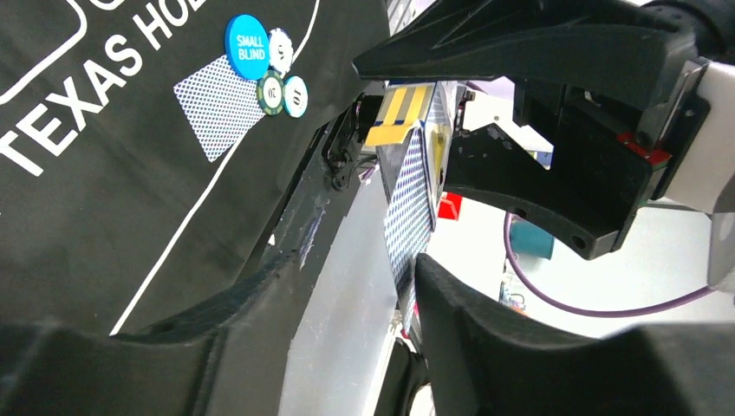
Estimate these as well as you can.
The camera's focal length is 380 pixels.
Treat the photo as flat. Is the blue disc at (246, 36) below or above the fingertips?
Above.
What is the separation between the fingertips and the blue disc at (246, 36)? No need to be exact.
0.24m.
